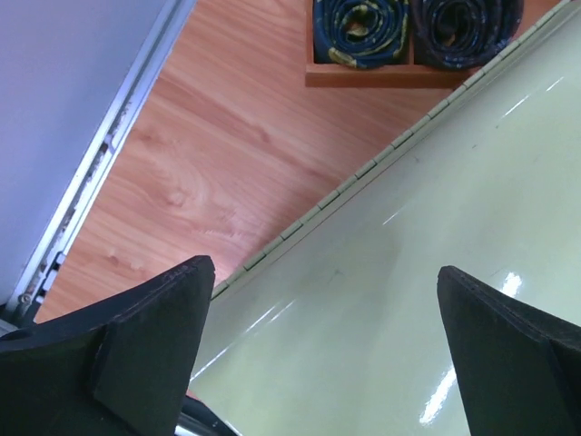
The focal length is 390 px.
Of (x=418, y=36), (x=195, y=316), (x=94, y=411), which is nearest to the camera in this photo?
(x=94, y=411)

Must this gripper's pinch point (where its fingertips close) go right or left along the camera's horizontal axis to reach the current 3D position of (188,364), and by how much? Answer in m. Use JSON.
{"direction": "left", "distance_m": 0.046}

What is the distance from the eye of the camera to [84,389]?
76 mm

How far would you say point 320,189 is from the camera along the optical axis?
1.230ft

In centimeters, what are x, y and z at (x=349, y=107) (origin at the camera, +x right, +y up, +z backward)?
(5.7, 10.5, -37.1)

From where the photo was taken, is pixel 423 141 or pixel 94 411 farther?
pixel 423 141

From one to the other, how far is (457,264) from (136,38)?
364mm

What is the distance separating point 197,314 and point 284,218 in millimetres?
244

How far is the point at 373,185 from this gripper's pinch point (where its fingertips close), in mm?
51

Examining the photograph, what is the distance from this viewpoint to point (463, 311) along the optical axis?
0.116 meters

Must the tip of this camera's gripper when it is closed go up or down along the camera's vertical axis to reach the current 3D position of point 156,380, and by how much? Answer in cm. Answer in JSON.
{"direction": "down", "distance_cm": 2.3}

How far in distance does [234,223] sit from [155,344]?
27.7 cm

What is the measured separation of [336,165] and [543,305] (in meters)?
0.225

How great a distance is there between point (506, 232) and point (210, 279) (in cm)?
14.0

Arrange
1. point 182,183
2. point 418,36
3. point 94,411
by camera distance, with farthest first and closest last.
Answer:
point 182,183 > point 418,36 > point 94,411

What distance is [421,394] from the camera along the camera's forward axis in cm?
19.5

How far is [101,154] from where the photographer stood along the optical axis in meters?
0.432

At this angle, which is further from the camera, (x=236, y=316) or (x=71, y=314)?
(x=236, y=316)

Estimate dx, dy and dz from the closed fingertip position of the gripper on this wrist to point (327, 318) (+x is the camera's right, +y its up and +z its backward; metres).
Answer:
(0.004, -0.027, -0.035)

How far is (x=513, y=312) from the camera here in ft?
0.298

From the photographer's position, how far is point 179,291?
12.0cm

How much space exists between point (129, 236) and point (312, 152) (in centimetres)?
19.1

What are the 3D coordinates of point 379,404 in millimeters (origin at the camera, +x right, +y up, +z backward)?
(46, -95, -195)

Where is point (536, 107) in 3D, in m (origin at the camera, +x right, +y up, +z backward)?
(0.117, 0.053, -0.175)

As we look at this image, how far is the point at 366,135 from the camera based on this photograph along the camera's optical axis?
371mm

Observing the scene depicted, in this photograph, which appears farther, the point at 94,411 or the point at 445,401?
the point at 445,401

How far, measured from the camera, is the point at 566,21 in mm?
178
